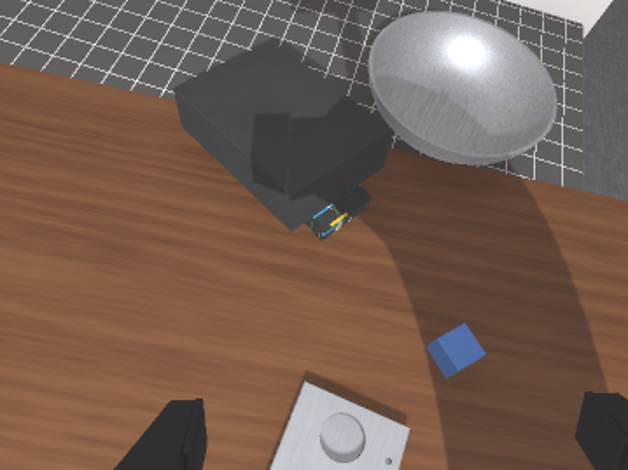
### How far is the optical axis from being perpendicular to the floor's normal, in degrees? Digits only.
62

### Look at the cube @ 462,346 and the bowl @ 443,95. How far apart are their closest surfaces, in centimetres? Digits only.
12.7

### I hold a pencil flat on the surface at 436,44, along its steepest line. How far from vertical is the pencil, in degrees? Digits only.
37

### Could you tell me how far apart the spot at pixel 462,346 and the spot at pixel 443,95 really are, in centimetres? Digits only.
24.9

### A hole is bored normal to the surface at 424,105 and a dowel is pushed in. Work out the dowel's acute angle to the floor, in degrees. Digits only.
90

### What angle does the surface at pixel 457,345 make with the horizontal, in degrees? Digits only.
1

